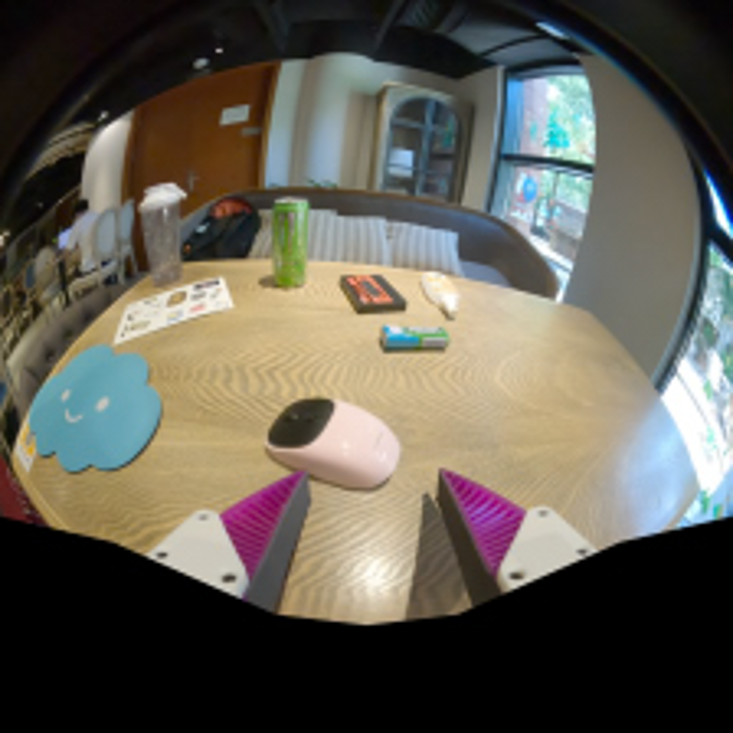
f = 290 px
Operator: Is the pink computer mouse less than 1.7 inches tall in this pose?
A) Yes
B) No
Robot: A
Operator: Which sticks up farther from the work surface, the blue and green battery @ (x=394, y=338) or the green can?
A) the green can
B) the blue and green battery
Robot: A
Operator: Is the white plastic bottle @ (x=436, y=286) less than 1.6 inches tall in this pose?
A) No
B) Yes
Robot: B
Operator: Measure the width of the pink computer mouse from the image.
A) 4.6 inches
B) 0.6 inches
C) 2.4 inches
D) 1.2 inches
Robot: C
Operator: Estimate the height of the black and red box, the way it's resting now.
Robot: 0.6 inches
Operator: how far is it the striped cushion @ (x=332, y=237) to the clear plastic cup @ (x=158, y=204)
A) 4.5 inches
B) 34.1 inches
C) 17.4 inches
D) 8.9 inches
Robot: B
